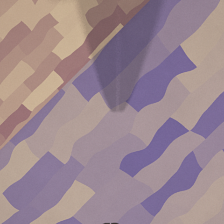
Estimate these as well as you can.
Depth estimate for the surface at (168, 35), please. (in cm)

About 16.3 centimetres.

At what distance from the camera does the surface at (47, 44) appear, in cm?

That's 16.7 centimetres.

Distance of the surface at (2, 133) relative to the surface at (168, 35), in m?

Somewhere around 0.134 metres.

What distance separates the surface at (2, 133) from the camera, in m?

The camera is 0.183 metres from the surface at (2, 133).

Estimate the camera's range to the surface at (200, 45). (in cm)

Maybe 16.3 centimetres.

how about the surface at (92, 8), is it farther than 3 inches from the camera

Yes.

